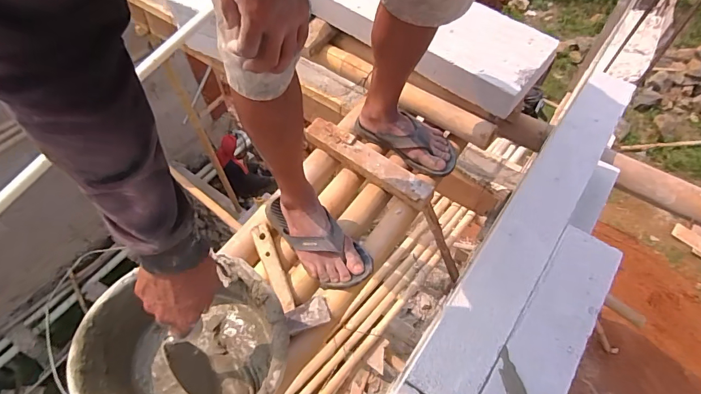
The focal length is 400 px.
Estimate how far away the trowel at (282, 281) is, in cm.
76.3
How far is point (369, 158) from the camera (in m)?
0.863
